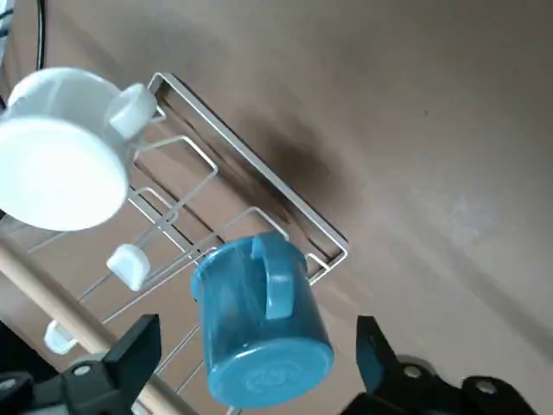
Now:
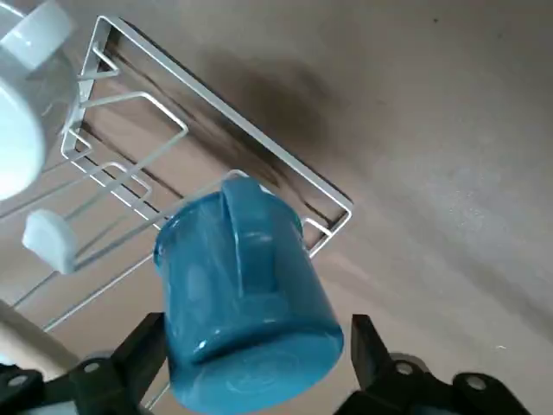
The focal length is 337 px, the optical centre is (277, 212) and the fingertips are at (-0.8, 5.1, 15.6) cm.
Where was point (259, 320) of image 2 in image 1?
[277, 337]
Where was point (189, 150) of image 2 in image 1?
[216, 186]
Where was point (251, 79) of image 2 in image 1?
[275, 134]
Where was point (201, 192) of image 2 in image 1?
[227, 226]
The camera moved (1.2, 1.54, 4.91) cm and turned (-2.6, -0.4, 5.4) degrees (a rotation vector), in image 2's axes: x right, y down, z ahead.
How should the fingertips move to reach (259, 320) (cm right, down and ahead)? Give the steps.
Match in image 1: (277, 337)
Lens distortion: small
With the camera's turn undone = (277, 337) rotated by (2.6, 0.4, -5.4) degrees = (290, 319)
Disparity in x = 290 - 259 = 31 px
Pixels from centre = 290 - 277 = 13 px
Depth = (focal length * move right - pixels from centre * move ahead) / disparity = (337 * 1.2 - 13 * 4.91) / 31 = (404.4 - 63.83) / 31 = 340.57 / 31 = 11.0 cm
Right of the camera = (x - centre x) * depth / focal length = (259 - 277) * 11.0 / 337 = -0.6 cm
Down from the camera = (y - centre y) * depth / focal length = (320 - 212) * 11.0 / 337 = 3.5 cm
From the fingertips = (right, down, depth) - fingertips = (-0.6, 3.5, 11.0) - (-0.8, 5.1, 15.6) = (0.2, -1.6, -4.6) cm
Between the fingers? no
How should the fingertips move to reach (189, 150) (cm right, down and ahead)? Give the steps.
Match in image 1: (216, 186)
Lens distortion: small
With the camera's turn undone = (216, 186) rotated by (2.6, 0.4, -5.4) degrees = (215, 176)
Disparity in x = 215 - 189 = 26 px
Pixels from centre = 215 - 277 = -62 px
Depth = (focal length * move right - pixels from centre * move ahead) / disparity = (337 * 1.2 - (-62) * 4.91) / 26 = (404.4 - (-304.42)) / 26 = 708.82 / 26 = 27.3 cm
Right of the camera = (x - centre x) * depth / focal length = (189 - 277) * 27.3 / 337 = -7.1 cm
Down from the camera = (y - centre y) * depth / focal length = (150 - 212) * 27.3 / 337 = -5.0 cm
From the fingertips = (right, down, depth) - fingertips = (-7.1, -5.0, 27.3) - (-0.8, 5.1, 15.6) = (-6.3, -10.1, 11.7) cm
Between the fingers? no
